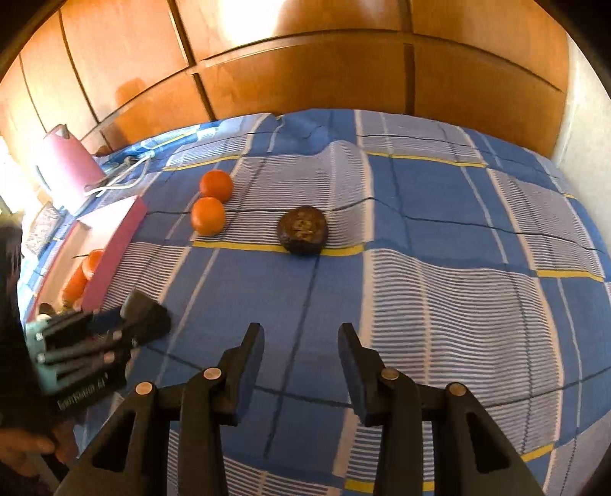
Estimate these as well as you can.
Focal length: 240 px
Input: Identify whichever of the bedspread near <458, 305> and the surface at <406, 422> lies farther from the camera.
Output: the bedspread near <458, 305>
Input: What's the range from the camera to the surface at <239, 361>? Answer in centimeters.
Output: 8.5 cm
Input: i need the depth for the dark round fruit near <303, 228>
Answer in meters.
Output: 0.174 m
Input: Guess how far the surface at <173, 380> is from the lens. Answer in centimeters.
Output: 13.5 cm
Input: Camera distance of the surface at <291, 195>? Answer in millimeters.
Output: 233 mm
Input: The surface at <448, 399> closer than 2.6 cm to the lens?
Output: nope
